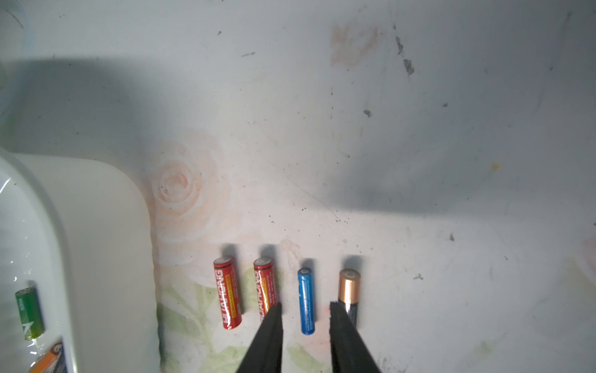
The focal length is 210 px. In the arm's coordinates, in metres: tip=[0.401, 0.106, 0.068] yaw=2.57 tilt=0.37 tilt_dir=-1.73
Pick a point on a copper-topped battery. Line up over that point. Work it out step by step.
Copper-topped battery: pixel (348, 296)
Going straight down, the gripper lands at: (311, 256)
Offset right in the image ≈ 0.026 m
Offset up in the image ≈ -0.019 m
Image right, in the arm's axes = (cos(yaw), sin(yaw)) = (cos(2.57), sin(2.57)) = (-0.841, 0.541)
Image up, in the arm's axes = (-sin(yaw), cos(yaw)) = (-0.541, -0.841)
Move = offset right * image right + offset up * image up = 0.026 * (-0.841, 0.541) + (-0.019) * (-0.541, -0.841) = (-0.012, 0.030) m
Target = tip + move = (0.401, 0.106) + (-0.012, 0.030) = (0.389, 0.136) m
Distance to move = sqrt((-0.012)^2 + 0.030^2) = 0.032 m
Lined up before moving (within 0.02 m)? 0.032 >= 0.02, so no
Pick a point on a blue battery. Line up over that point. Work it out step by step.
Blue battery: pixel (305, 275)
Going straight down, the gripper lands at: (311, 256)
Offset right in the image ≈ -0.003 m
Offset up in the image ≈ -0.010 m
Image right, in the arm's axes = (cos(yaw), sin(yaw)) = (cos(2.57), sin(2.57)) = (-0.841, 0.541)
Image up, in the arm's axes = (-sin(yaw), cos(yaw)) = (-0.541, -0.841)
Move = offset right * image right + offset up * image up = -0.003 * (-0.841, 0.541) + (-0.010) * (-0.541, -0.841) = (0.008, 0.007) m
Target = tip + move = (0.401, 0.106) + (0.008, 0.007) = (0.409, 0.113) m
Distance to move = sqrt(0.008^2 + 0.007^2) = 0.011 m
Lined up before moving (within 0.02 m)? 0.011 < 0.02, so yes
